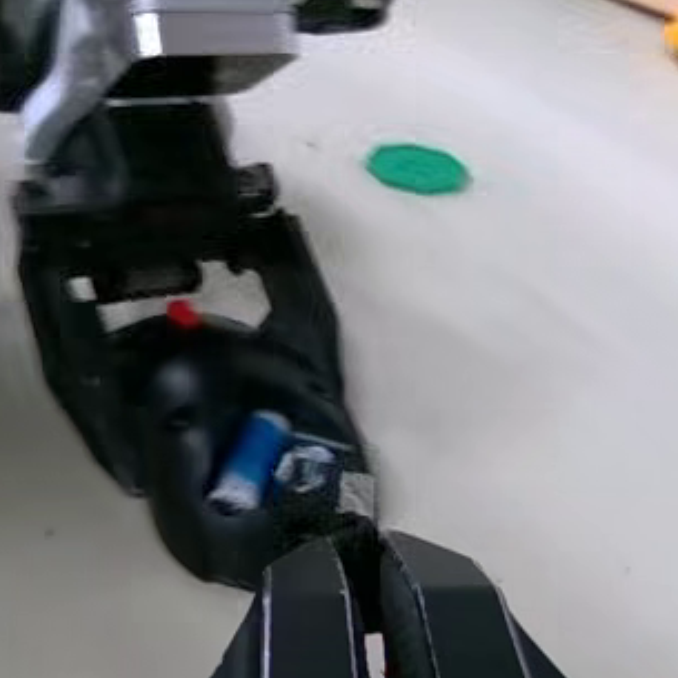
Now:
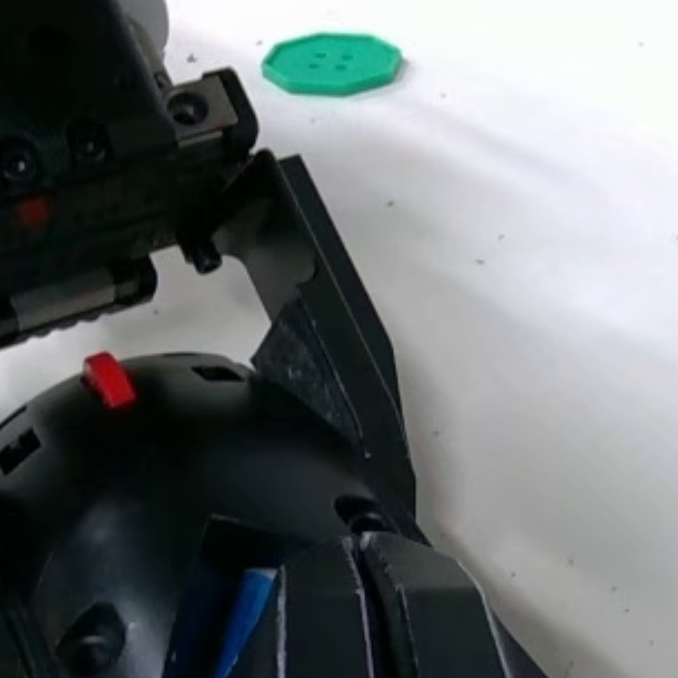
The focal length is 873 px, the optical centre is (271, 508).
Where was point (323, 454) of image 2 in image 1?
moved
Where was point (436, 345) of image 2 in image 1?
[468, 369]
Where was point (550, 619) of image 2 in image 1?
[517, 525]
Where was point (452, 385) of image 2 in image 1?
[476, 394]
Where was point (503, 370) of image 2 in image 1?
[509, 391]
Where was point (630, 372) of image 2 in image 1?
[587, 406]
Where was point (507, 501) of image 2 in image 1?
[501, 462]
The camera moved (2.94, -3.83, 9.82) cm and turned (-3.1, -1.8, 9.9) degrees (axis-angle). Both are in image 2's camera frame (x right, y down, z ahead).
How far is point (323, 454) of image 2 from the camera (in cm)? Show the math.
In image 1: it moved, so can't triangulate
Estimated depth ≈ 13.6 cm
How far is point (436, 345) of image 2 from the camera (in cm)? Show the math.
In image 1: (468, 369)
Lens distortion: small
Corrected for the turn = (468, 369) rotated by (3.1, 1.8, -9.9) degrees = (468, 284)
Disparity in y = 284 − 345 = -61 px
Pixels from centre = 284 − 508 = -224 px
Depth = (focal length × move down − pixels from centre × move ahead) / disparity = (873 × (-3.83) − (-224) × 9.82) / (-61) = (-3343.59 − (-2199.68)) / (-61) = -1143.91 / (-61) = 18.8 cm
